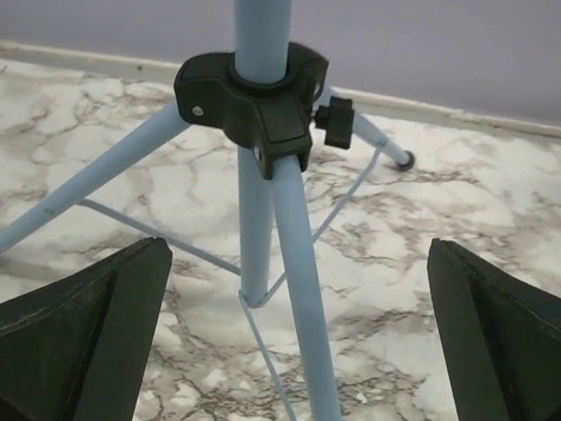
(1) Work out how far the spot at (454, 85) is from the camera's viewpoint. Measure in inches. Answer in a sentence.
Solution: The distance between the lens and the spot at (454, 85) is 20.3 inches.
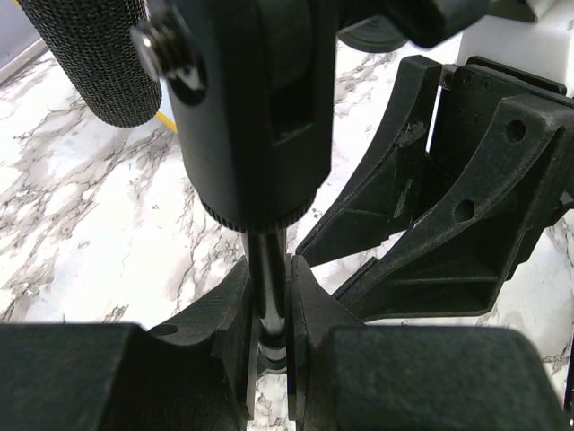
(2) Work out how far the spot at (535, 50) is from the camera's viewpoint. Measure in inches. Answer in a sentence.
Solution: The distance between the lens and the spot at (535, 50) is 5.2 inches.
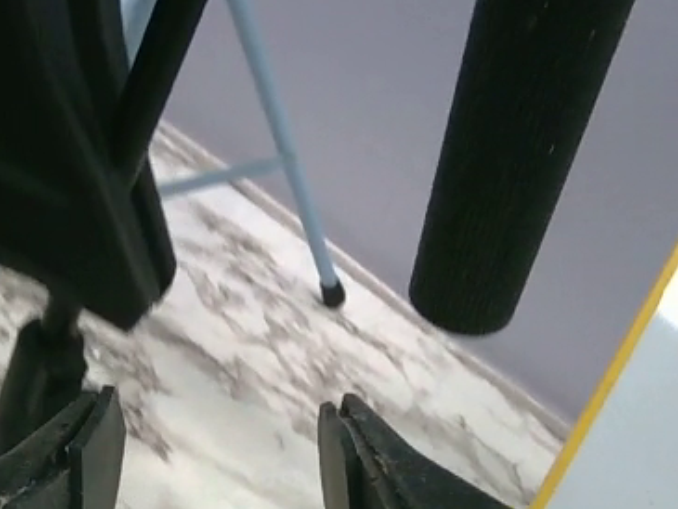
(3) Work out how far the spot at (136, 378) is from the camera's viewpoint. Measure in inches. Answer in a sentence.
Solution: The distance between the lens and the spot at (136, 378) is 17.3 inches.
